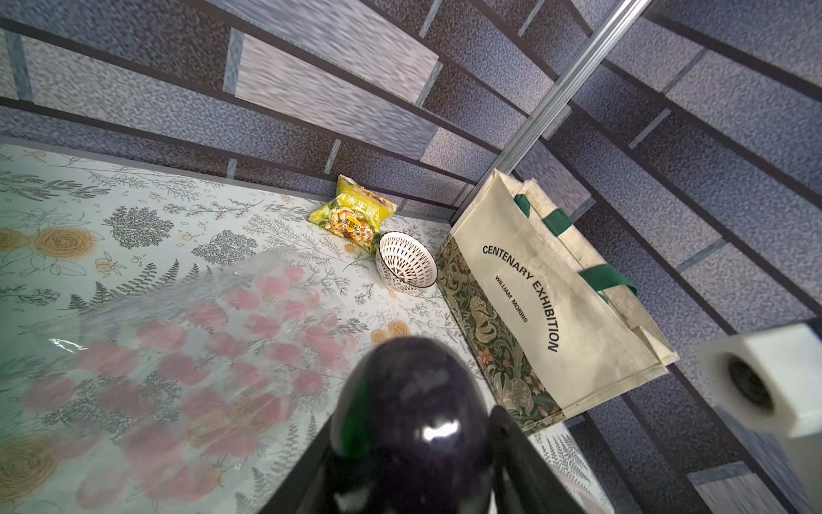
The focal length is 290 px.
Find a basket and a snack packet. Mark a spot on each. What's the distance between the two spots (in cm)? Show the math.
Basket: pixel (406, 266), depth: about 53.0 cm
Snack packet: pixel (352, 215), depth: about 49.6 cm
Gap across the image: about 12.5 cm
Depth gap = 53.0 - 49.6 = 3.4 cm
Distance = sqrt(gap across the image^2 + depth gap^2) = sqrt(12.5^2 + 3.4^2) = 13.0 cm
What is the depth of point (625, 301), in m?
0.437
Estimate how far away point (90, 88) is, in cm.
34.1
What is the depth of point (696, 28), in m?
0.479
